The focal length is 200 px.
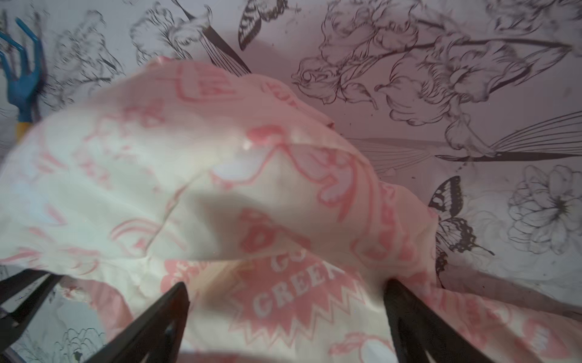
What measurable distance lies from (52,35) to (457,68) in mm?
480

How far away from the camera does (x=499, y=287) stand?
0.16 meters

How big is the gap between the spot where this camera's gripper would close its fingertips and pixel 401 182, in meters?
0.14

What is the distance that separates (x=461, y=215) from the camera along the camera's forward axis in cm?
16.9

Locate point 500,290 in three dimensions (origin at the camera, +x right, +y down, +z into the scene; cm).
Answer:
(17.2, 8.5, 16.4)

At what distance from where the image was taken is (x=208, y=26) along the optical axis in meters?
0.22

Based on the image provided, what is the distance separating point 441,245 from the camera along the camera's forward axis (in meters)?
0.17

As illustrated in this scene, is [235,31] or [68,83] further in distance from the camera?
[68,83]

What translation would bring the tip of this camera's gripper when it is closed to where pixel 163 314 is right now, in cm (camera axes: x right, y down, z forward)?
(-4.7, -0.2, -1.8)

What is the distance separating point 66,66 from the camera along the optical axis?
0.27 m

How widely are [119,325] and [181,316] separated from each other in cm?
10.7

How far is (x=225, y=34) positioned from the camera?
21.5 centimetres

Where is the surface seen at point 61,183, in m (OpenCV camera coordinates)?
(-0.083, 0.002, 0.075)

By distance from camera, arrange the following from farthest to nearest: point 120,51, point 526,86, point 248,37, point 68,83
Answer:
point 68,83
point 120,51
point 248,37
point 526,86

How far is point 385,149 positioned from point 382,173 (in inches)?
0.78

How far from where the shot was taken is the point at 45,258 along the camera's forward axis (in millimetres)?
108

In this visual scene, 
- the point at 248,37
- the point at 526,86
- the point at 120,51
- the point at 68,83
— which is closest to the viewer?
the point at 526,86

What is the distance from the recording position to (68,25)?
0.27 meters

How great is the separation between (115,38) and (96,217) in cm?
27.6

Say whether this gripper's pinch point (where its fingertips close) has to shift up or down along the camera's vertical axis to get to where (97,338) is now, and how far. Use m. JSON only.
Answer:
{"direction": "down", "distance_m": 0.148}

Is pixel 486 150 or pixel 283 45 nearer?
pixel 486 150

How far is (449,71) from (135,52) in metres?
0.33

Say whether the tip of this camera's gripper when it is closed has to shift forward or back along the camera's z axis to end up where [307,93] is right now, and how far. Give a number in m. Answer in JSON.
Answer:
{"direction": "forward", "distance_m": 0.101}

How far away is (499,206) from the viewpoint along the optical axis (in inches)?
6.41

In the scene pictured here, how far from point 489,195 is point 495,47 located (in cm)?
11.0

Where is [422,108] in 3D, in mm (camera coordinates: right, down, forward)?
(116, -56, 174)

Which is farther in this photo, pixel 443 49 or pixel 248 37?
pixel 248 37
